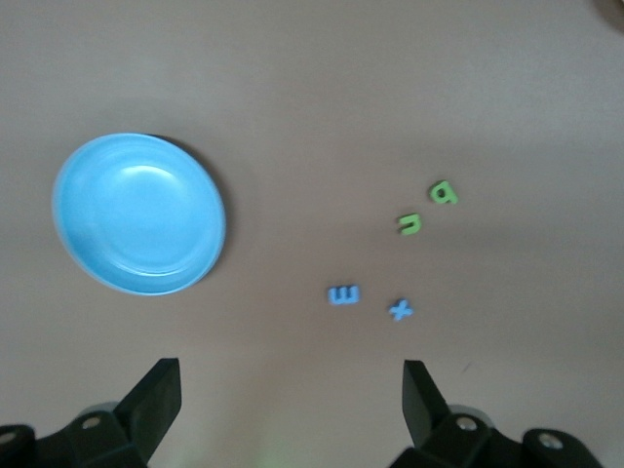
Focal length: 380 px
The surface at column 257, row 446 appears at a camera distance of 587 mm.
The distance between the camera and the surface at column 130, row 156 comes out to 442 mm.
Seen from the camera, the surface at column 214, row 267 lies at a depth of 492 mm.
